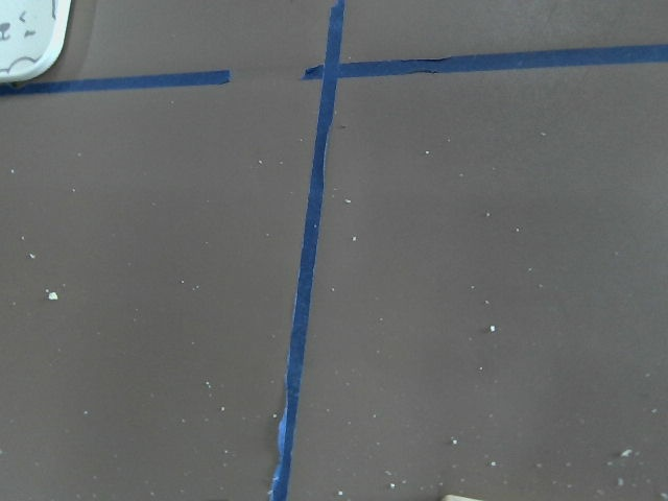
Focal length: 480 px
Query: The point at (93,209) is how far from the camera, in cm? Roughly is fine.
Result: 35 cm
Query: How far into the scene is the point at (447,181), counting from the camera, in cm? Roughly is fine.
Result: 28 cm
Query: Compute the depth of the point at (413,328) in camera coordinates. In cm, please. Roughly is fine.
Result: 27 cm
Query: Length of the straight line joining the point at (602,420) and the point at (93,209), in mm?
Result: 345 mm
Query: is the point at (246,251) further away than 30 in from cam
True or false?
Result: false
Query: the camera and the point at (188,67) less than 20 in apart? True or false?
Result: true
